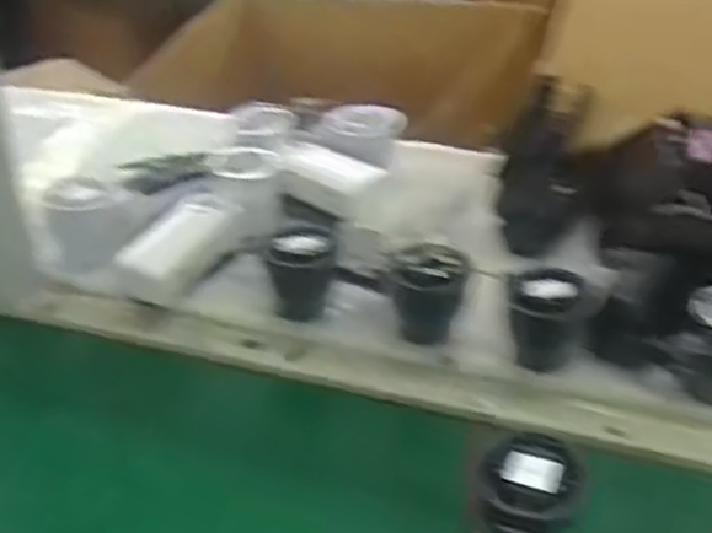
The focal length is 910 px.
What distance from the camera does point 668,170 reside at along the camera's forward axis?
0.662m

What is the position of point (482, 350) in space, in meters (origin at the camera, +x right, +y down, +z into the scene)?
(0.082, 0.055, 0.603)

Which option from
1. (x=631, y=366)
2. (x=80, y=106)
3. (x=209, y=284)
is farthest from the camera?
(x=80, y=106)

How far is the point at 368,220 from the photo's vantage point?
27.21 inches

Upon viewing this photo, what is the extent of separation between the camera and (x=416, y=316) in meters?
0.597

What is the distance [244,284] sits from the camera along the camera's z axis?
0.667 meters

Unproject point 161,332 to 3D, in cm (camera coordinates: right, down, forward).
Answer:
(-13.6, 4.6, 63.0)

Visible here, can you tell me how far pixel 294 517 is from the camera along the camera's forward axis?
518mm

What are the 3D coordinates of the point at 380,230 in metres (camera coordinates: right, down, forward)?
(0.018, -0.027, 0.692)

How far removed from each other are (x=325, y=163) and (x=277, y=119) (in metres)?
0.093

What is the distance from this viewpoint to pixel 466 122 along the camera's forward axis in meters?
1.141

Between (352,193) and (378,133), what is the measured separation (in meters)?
0.113

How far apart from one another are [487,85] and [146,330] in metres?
0.637

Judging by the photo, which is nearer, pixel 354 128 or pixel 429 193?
pixel 429 193

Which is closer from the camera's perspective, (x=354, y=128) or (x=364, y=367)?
(x=364, y=367)

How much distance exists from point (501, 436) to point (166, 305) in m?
0.266

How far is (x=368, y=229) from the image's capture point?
690 millimetres

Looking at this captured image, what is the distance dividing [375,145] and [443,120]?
1.237 feet

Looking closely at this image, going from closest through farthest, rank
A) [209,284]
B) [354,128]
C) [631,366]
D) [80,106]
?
[631,366] → [209,284] → [354,128] → [80,106]

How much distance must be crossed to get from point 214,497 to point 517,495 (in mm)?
169

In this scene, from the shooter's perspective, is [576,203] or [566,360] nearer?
[566,360]

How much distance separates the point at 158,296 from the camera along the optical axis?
0.634 meters

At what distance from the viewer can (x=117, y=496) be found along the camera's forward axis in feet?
1.621
